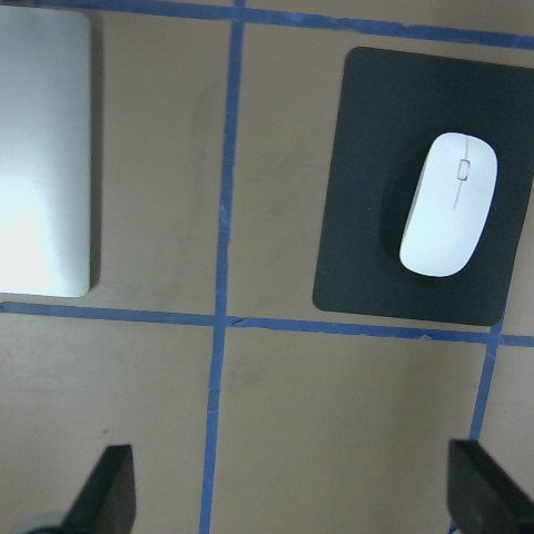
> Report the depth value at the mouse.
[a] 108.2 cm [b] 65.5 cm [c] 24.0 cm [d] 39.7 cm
d
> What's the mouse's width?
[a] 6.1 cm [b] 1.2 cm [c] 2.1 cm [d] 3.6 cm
a
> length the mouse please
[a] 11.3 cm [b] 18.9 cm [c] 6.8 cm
a
